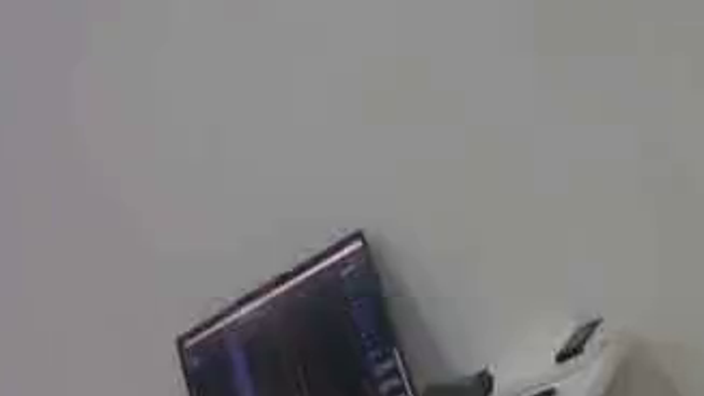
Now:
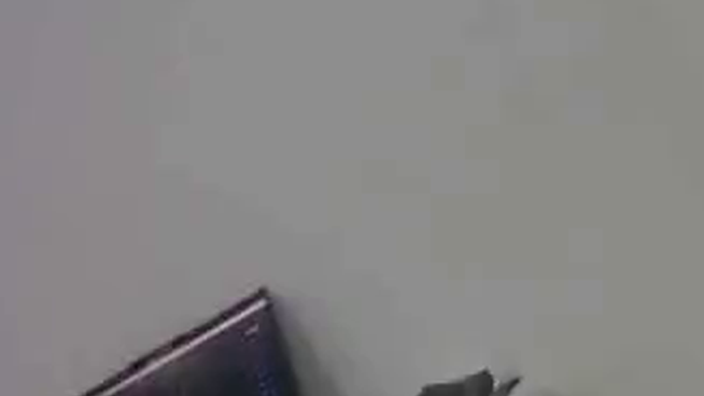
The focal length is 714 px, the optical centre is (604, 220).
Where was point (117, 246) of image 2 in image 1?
[228, 187]
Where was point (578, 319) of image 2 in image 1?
[658, 264]
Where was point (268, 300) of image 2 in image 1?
[363, 241]
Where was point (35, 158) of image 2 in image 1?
[155, 104]
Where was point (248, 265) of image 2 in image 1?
[346, 207]
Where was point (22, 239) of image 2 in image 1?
[145, 180]
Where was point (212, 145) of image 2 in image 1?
[313, 92]
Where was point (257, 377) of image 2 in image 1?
[355, 311]
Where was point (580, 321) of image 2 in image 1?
[660, 266]
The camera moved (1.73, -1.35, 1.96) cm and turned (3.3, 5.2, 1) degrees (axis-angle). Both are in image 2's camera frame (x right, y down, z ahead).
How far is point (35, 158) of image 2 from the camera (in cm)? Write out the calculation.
In image 1: (155, 104)
Lens distortion: too large to triangulate
Estimated depth ≈ 84.1 cm
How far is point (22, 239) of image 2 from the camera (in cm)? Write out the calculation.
In image 1: (145, 180)
Lens distortion: too large to triangulate
Estimated depth ≈ 86.7 cm
